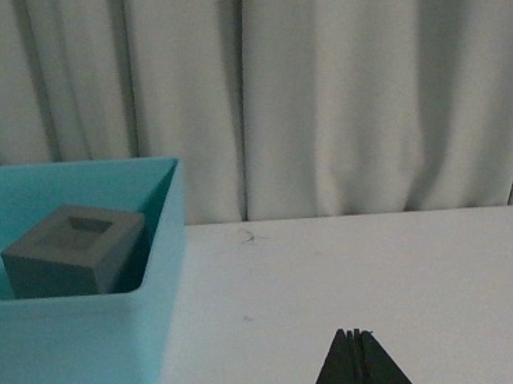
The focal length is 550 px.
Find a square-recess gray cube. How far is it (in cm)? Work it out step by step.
Location: (75, 253)
Edges: (1, 254), (135, 247)
Size in the image = √((135 - 1)² + (254 - 247)²) = 134 px
Actual size ≈ 11.1 cm
Distance = focal length × actual size / size in the image = 550 × 11.1 / 134 = 45.6 cm
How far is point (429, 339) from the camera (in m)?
0.495
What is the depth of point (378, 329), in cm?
50.7
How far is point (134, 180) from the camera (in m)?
0.598
